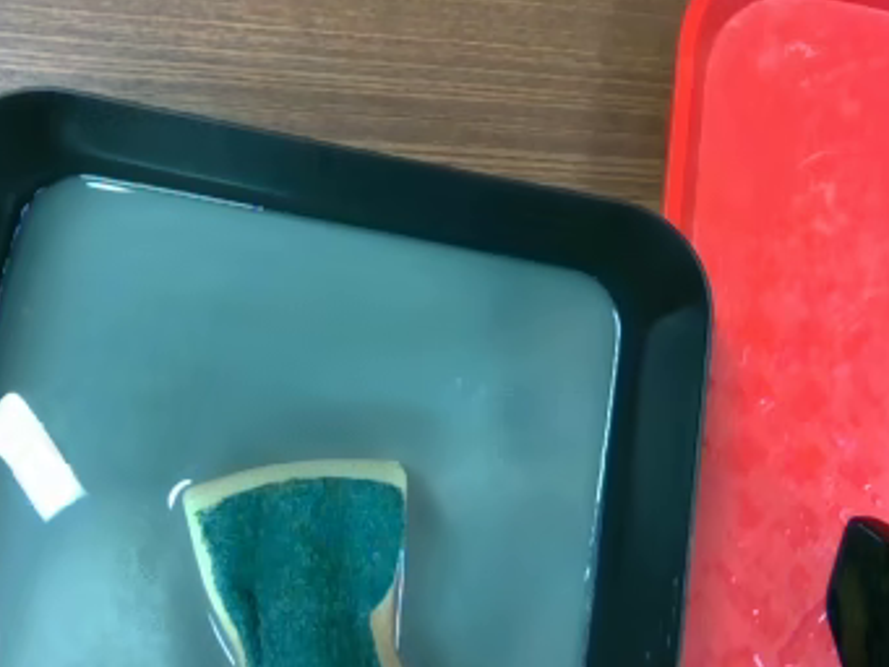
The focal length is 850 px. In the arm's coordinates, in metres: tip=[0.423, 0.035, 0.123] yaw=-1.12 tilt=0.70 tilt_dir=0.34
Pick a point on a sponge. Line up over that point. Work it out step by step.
Sponge: at (306, 595)
Going straight down, the gripper lands at: (365, 517)
Offset right in the image ≈ -0.014 m
Offset up in the image ≈ -0.017 m
Image right, in the arm's axes = (cos(yaw), sin(yaw)) = (cos(-1.12), sin(-1.12)) = (0.436, -0.900)
Image up, in the arm's axes = (-sin(yaw), cos(yaw)) = (0.900, 0.436)
Move = offset right · image right + offset up · image up = -0.014 · (0.436, -0.900) + (-0.017) · (0.900, 0.436) = (-0.021, 0.005) m
Target = tip + move = (0.423, 0.035) + (-0.021, 0.005) = (0.402, 0.040) m
Distance to move = √((-0.021)² + 0.005²) = 0.022 m
Lined up before the move (within 0.02 m)? 0.022 ≥ 0.02, so no
